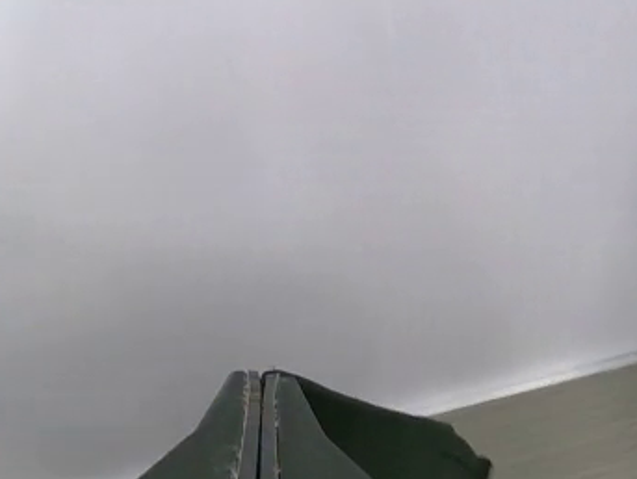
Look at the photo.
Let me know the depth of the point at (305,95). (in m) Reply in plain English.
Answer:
In this image, the depth of the point at (305,95) is roughly 0.485 meters.
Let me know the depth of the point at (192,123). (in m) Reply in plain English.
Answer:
In this image, the depth of the point at (192,123) is roughly 0.486 meters.
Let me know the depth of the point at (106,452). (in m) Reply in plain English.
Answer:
In this image, the depth of the point at (106,452) is roughly 0.732 meters.
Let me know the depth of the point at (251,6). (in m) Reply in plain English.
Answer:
In this image, the depth of the point at (251,6) is roughly 0.439 meters.
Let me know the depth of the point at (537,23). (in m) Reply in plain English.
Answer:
In this image, the depth of the point at (537,23) is roughly 0.474 meters.
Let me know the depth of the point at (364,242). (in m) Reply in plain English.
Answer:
In this image, the depth of the point at (364,242) is roughly 0.585 meters.
